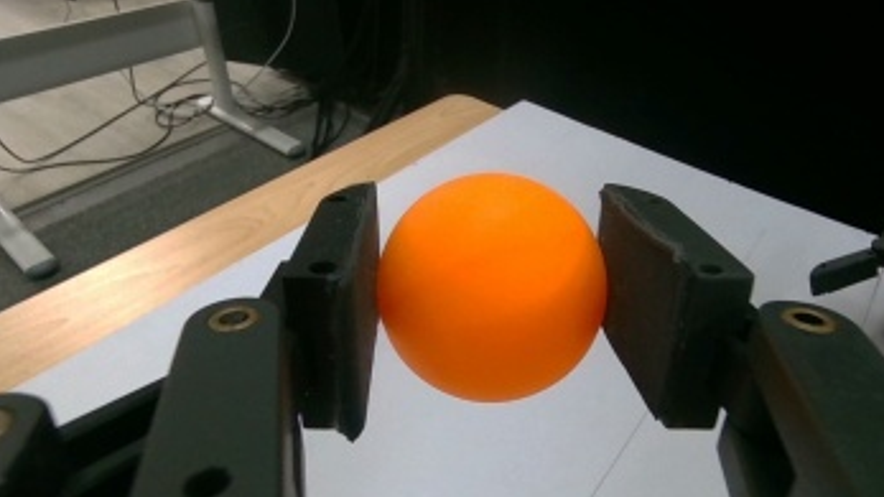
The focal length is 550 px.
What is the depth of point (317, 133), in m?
1.935
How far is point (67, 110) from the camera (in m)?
2.020
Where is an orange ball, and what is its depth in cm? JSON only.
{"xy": [492, 276], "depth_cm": 9.7}
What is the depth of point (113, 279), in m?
0.437
